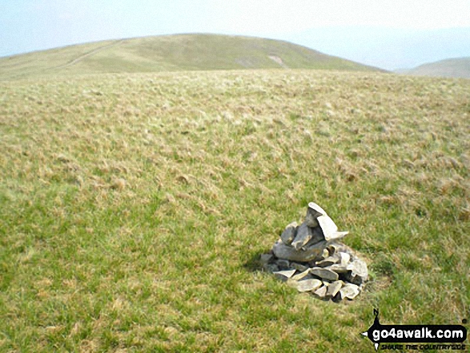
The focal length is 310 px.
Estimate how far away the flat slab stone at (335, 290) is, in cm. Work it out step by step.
Edge pixels: (340, 280), (326, 296)
Actual span ≈ 35.9 cm
Span in the image = √((340 - 326)² + (296 - 280)²) = 21 px
Distance = focal length · actual span / span in the image = 310 · 35.9 / 21 = 530.0 cm
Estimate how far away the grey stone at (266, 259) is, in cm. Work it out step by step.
Edge pixels: (259, 258), (273, 258)
Actual span ≈ 26.5 cm
Span in the image = 273 - 259 = 14 px
Distance = focal length · actual span / span in the image = 310 · 26.5 / 14 = 586.8 cm
